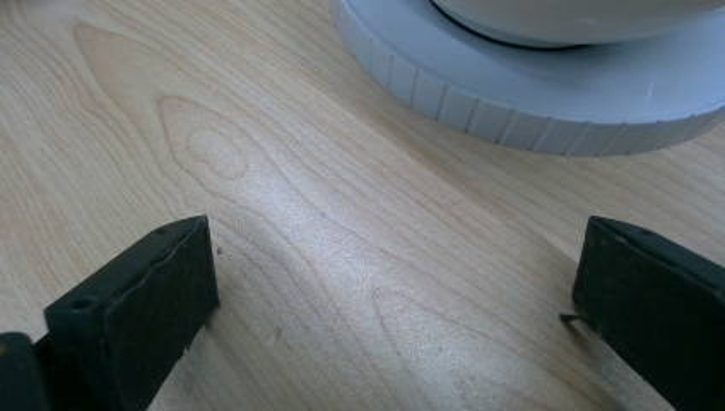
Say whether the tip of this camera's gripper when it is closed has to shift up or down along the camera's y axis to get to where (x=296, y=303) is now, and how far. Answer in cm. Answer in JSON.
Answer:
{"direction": "down", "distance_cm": 1.9}

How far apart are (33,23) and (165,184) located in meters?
0.100

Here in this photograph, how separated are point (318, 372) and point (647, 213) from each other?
101 mm

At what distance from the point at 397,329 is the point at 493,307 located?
2.5 centimetres

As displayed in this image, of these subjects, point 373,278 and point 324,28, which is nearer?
point 373,278

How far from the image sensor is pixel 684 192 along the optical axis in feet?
0.357

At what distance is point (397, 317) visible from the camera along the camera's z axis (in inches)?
3.65

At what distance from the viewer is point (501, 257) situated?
10.0cm

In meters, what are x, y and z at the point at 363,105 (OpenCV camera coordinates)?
(0.000, -0.033, 0.124)

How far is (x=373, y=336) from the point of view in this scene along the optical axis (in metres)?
0.091

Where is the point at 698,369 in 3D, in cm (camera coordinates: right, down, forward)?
(5.3, 2.6, 5.8)

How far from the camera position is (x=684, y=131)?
110 mm

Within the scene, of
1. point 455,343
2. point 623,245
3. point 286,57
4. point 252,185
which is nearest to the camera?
point 623,245

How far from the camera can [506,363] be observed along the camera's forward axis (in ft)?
0.288

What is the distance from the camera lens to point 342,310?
9.3cm

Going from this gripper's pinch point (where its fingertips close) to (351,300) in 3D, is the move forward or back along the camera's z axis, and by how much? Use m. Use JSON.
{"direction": "back", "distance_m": 0.018}

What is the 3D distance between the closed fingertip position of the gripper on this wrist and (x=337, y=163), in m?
0.025

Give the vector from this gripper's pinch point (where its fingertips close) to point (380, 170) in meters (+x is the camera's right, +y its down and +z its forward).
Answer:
(-0.003, -0.017, 0.000)

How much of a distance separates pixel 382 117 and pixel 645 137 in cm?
7.8

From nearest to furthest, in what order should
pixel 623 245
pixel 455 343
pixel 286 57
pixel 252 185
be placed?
pixel 623 245 → pixel 455 343 → pixel 252 185 → pixel 286 57

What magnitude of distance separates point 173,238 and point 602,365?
0.325ft

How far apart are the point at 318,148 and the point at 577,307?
0.084 meters

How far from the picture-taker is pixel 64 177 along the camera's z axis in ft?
0.366

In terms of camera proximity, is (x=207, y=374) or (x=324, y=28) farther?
(x=324, y=28)

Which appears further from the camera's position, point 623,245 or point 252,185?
point 252,185

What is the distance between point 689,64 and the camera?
114 mm

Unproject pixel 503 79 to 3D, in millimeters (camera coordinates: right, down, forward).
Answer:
(42, -37, 111)
